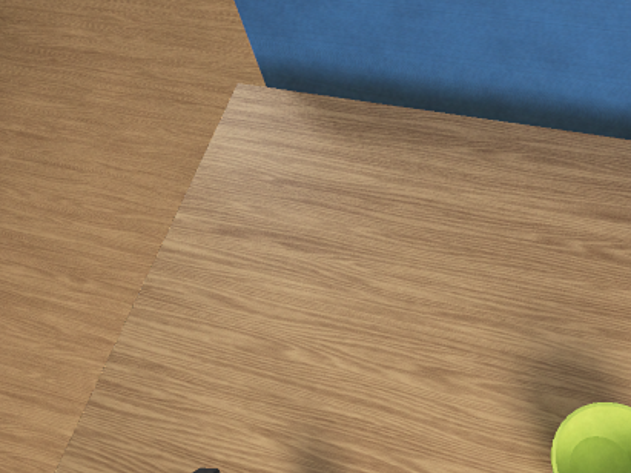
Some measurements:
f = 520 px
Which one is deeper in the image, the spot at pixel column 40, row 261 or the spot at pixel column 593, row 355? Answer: the spot at pixel column 40, row 261
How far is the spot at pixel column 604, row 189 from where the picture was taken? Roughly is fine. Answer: 52 centimeters
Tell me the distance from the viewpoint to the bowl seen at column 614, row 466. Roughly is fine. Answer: 39 centimeters
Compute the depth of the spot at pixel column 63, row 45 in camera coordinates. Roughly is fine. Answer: 192 centimeters
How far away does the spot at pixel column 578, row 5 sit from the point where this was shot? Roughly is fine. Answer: 52 centimeters
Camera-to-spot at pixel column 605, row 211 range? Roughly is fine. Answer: 51 centimeters
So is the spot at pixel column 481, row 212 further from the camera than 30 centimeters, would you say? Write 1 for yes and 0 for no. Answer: 1
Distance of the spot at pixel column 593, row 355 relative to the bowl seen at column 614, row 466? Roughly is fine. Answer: 10 centimeters
